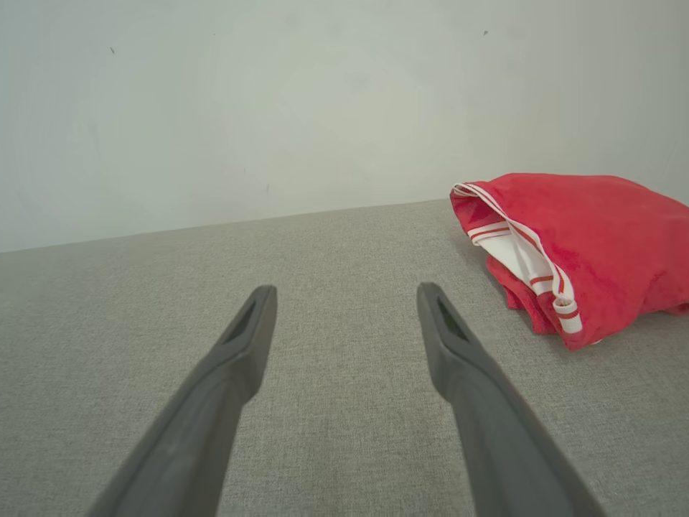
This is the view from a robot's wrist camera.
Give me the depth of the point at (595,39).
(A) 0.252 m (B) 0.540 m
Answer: (B) 0.540 m
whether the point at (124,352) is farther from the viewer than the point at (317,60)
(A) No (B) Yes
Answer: (A) No
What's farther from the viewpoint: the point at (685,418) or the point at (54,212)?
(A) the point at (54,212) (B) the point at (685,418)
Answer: (A) the point at (54,212)
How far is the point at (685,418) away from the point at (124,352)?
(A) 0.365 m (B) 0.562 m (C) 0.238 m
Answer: (A) 0.365 m
